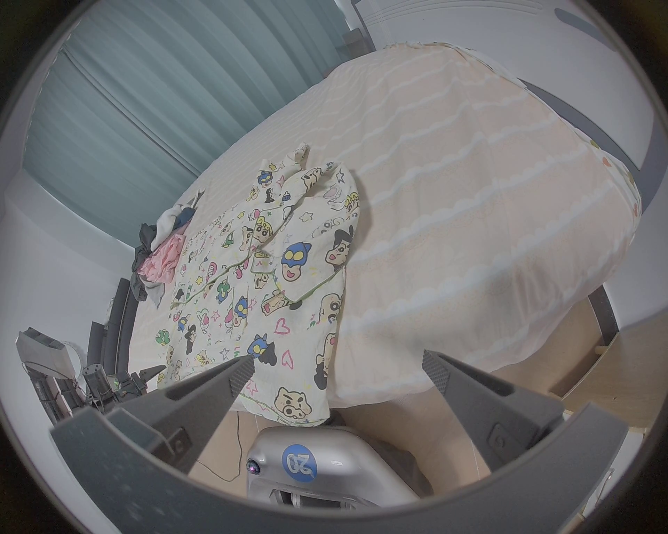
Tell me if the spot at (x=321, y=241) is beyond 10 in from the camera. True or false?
False

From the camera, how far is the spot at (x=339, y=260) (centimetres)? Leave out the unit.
21.4

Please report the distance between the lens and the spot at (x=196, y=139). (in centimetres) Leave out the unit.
107.8

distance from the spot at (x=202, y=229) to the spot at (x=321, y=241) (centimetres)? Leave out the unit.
56.1

